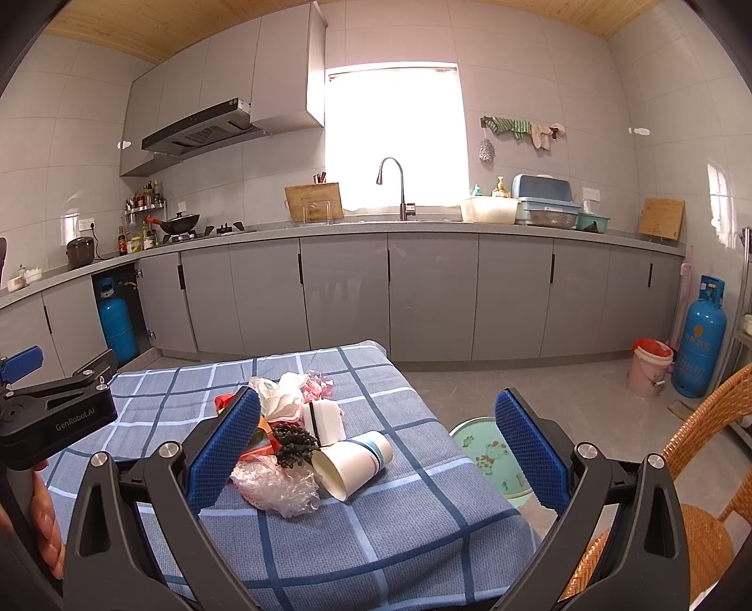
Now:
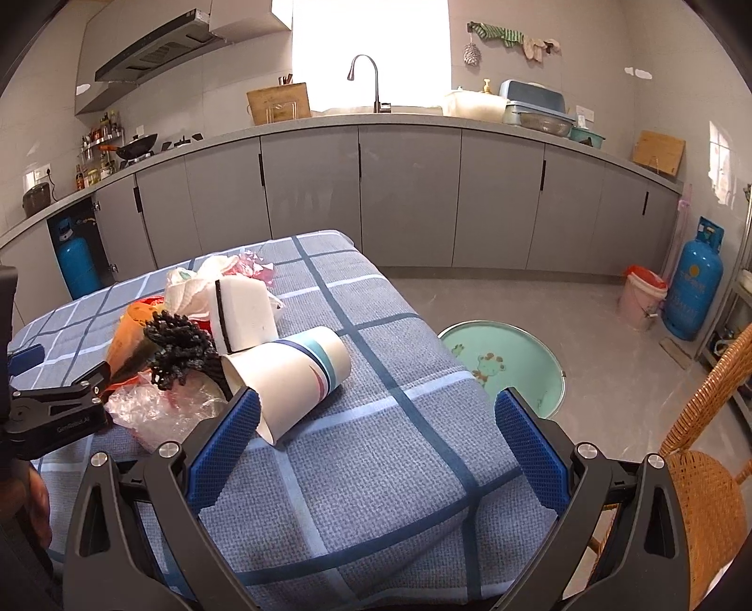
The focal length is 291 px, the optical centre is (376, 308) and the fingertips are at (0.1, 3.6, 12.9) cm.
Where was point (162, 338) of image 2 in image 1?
[285, 439]
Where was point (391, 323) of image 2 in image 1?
[418, 426]
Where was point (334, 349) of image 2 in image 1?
[383, 446]
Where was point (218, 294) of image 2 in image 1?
[312, 412]
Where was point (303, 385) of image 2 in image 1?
[365, 467]
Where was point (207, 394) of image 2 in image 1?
[308, 470]
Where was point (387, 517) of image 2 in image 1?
[413, 540]
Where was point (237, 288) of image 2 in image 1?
[324, 409]
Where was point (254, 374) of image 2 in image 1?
[339, 461]
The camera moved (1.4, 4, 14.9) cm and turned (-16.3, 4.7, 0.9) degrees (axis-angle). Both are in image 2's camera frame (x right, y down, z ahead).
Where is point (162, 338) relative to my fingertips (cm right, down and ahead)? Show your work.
Same point in image 1: (285, 439)
Lens distortion: too large to triangulate
Estimated depth ≈ 14.1 cm
Right of the camera ≈ -13.1 cm
Down from the camera ≈ 1.8 cm
Offset = (right, down, depth) − fingertips = (-13.1, 1.8, 14.1) − (0.1, 3.6, 12.9) = (-13.2, -1.8, 1.2) cm
Would the fingertips close on that exact spot? no
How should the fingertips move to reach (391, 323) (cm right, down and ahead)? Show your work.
Same point in image 1: (418, 426)
Lens distortion: too large to triangulate
Estimated depth ≈ 31.8 cm
Right of the camera = (x − centre x) × depth ÷ focal length = (391 − 376) × 31.8 ÷ 291 = 1.6 cm
Down from the camera = (y − centre y) × depth ÷ focal length = (323 − 308) × 31.8 ÷ 291 = 1.6 cm
Offset = (right, down, depth) − fingertips = (1.6, 1.6, 31.8) − (0.1, 3.6, 12.9) = (1.5, -2.0, 18.9) cm
Would the fingertips close on that exact spot? no
